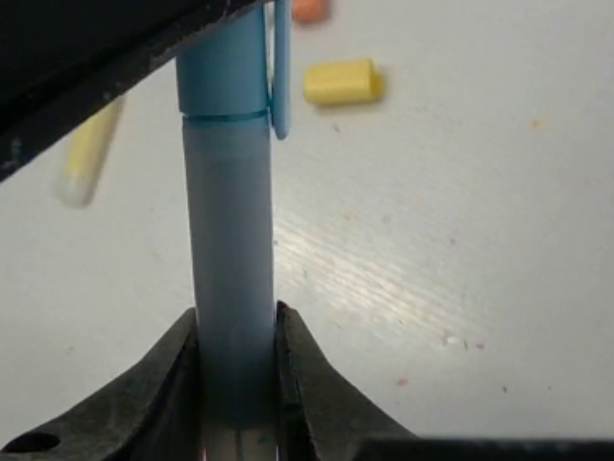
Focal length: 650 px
1. How far is the point at (150, 379) from where the picture was taken? (Unit: centimetres) A rough figure will do.
10 centimeters
2. Where along the depth axis is the point at (150, 193), counting from the camera? (Unit: centimetres) A rough figure will do.
40 centimeters
3. Please report the distance between the lens and the point at (311, 208). (Unit: centimetres) A rough figure will do.
37 centimeters
4. From where this photo was taken, how far away is the point at (573, 5)? (Unit: centimetres) A rough figure will do.
36 centimeters
5. From where this photo was taken, how far away is the point at (471, 51)? (Unit: centimetres) A rough figure will do.
37 centimeters
